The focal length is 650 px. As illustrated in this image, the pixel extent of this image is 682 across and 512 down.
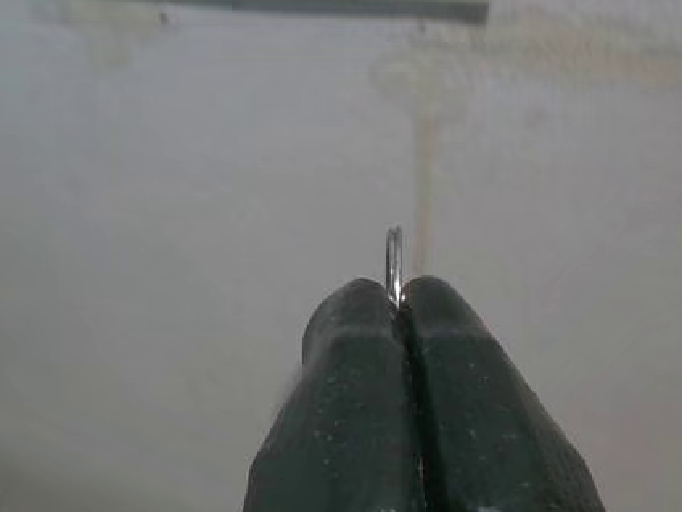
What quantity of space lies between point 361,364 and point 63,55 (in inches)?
17.28

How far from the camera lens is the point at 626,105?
330 mm

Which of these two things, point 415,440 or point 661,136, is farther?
point 661,136

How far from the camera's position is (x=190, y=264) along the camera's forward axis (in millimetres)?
478

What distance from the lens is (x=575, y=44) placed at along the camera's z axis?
0.327 meters

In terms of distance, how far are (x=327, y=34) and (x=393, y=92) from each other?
49mm

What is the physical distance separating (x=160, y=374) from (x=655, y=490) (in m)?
0.378

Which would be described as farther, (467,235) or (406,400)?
(467,235)

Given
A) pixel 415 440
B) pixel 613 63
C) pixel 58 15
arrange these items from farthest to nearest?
pixel 58 15, pixel 613 63, pixel 415 440

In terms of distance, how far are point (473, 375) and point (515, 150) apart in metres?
0.310

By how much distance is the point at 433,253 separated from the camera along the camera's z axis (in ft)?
1.322

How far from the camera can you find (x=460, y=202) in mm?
383

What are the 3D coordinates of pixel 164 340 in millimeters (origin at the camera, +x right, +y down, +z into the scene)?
(-142, 68, 523)

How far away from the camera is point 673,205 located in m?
0.343

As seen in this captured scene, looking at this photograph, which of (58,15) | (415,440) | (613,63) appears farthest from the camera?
(58,15)

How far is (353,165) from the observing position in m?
0.397

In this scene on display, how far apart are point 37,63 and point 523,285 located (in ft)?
1.171

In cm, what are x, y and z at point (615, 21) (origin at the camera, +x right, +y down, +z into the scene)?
(13.2, -11.3, 31.6)

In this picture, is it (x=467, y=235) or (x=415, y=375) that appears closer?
(x=415, y=375)

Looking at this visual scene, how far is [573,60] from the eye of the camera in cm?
33.0

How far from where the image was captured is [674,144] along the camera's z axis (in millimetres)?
330

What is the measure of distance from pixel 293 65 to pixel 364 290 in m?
0.317

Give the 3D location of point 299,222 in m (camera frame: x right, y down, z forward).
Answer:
(-0.027, -0.022, 0.428)
